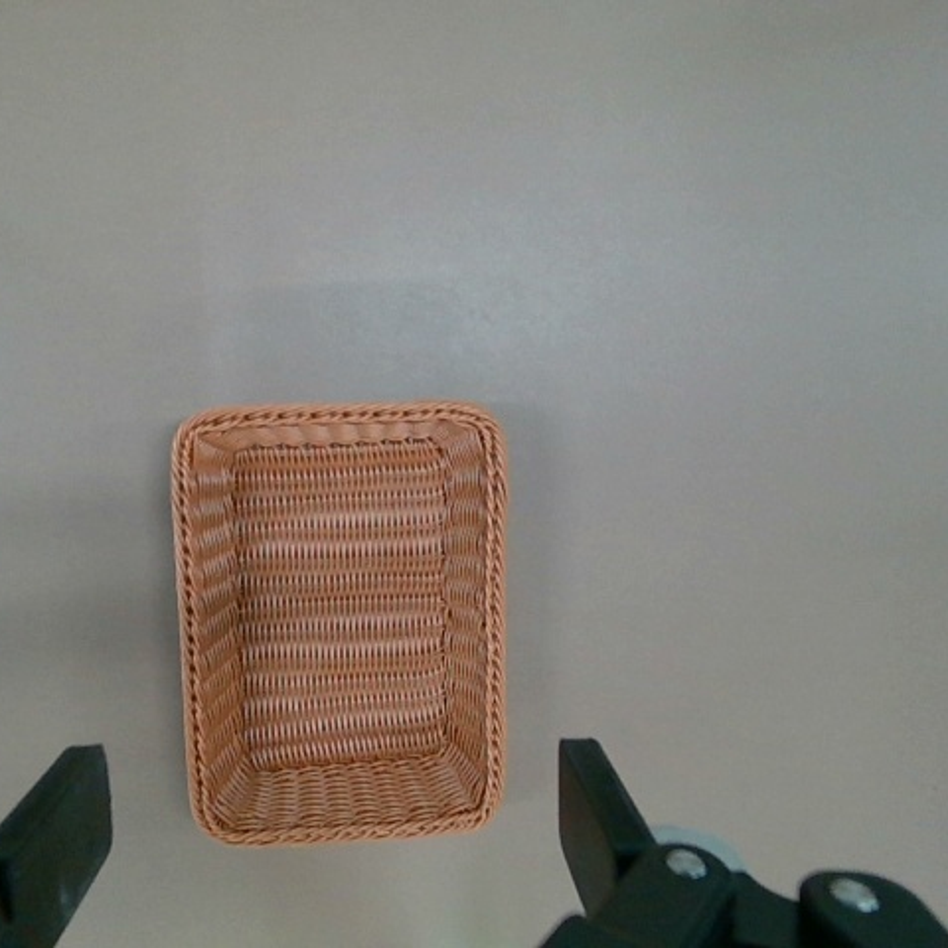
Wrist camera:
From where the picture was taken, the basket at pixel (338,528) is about 0.614 m away.
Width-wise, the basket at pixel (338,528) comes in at 0.240 m.
